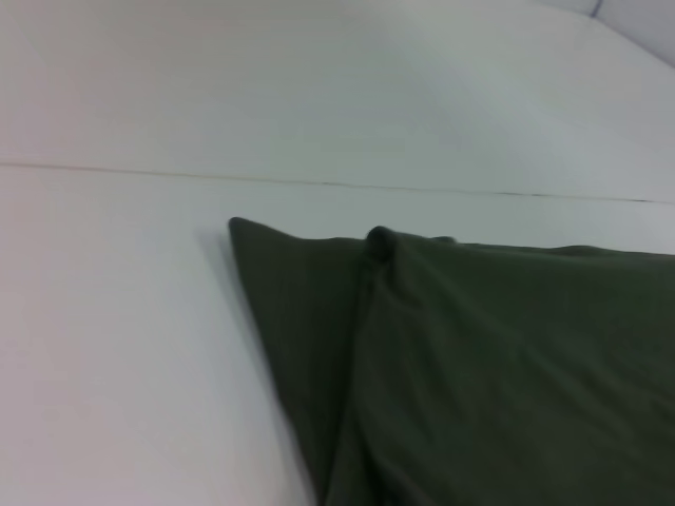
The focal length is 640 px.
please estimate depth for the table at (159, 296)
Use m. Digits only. 0.283
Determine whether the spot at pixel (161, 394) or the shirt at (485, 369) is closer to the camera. spot at pixel (161, 394)
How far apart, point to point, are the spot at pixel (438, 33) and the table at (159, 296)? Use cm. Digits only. 57.9
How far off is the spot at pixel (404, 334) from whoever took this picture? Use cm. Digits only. 30.5
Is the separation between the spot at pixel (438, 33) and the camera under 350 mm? no
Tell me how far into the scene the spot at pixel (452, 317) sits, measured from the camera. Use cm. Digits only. 32.7
